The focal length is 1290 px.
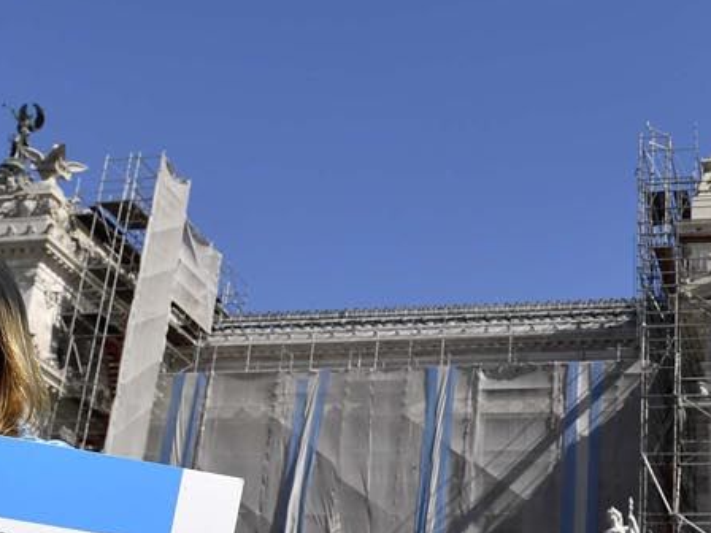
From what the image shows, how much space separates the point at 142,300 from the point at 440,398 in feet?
31.3

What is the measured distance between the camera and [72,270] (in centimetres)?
4195

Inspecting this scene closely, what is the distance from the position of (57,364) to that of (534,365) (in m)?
14.5

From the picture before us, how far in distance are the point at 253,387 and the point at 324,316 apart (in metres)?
5.41

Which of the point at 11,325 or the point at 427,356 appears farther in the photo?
the point at 427,356

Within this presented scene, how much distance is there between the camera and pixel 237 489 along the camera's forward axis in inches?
131

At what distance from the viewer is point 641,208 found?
125 feet

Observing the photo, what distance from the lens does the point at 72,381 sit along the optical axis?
133 feet

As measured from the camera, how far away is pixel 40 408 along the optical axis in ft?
11.7

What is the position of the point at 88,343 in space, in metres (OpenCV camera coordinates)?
(-8.28, 2.48, 42.21)

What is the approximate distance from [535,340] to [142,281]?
12.0 m

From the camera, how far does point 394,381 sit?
1498 inches

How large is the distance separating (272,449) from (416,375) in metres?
4.80

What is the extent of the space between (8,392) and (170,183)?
38.5 meters

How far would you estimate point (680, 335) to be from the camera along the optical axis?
32.9 m

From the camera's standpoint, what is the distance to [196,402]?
40.1 m

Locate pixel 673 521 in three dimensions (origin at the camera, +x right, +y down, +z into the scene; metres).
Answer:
(7.94, 6.37, 31.33)

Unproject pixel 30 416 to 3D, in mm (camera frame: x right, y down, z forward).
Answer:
(-845, 401, 3548)

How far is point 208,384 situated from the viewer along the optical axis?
40.5 m
